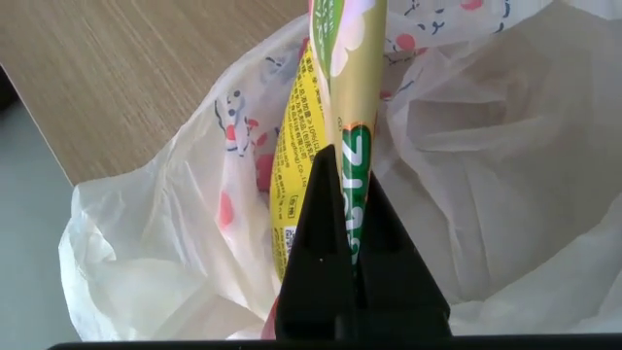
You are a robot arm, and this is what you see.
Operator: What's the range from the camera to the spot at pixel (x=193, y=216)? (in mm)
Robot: 224 millimeters.
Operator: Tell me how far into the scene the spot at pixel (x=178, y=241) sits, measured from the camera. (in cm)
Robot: 22.8 centimeters.
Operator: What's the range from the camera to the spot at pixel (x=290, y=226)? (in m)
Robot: 0.126 meters.
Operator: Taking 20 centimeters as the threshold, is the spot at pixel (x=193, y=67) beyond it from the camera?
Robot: Yes.
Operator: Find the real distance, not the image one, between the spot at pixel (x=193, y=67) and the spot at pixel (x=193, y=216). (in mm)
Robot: 130 millimeters.
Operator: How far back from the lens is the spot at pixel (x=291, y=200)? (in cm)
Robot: 12.6 centimeters.
